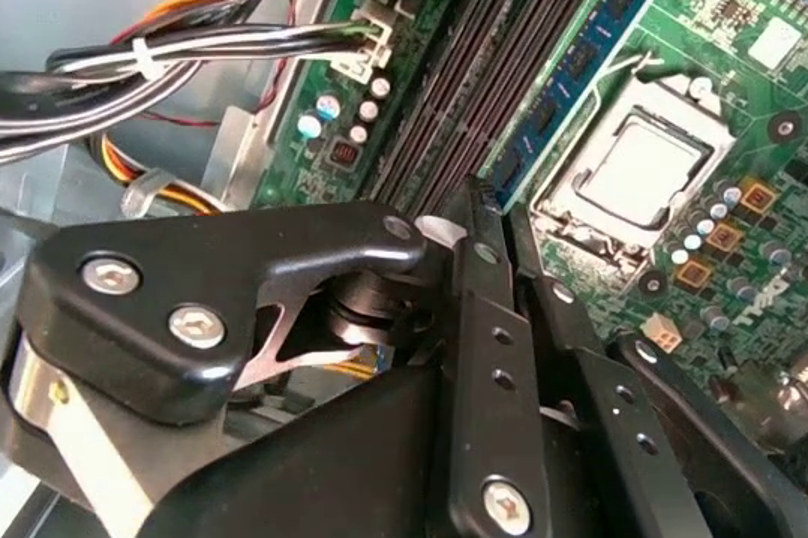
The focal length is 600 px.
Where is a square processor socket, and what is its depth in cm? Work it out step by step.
Pixel: (648, 155)
Edge pixels: (590, 227), (691, 96)
Size in the image = sqrt((691 - 590)^2 + (227 - 96)^2) = 165 px
Actual size ≈ 5.6 cm
Distance from the camera = focal length * actual size / size in the image = 600 * 5.6 / 165 = 20.4 cm
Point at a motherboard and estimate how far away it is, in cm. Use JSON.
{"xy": [691, 95], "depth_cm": 19.8}
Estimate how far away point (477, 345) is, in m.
0.092
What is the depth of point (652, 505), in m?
0.075
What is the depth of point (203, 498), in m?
0.059
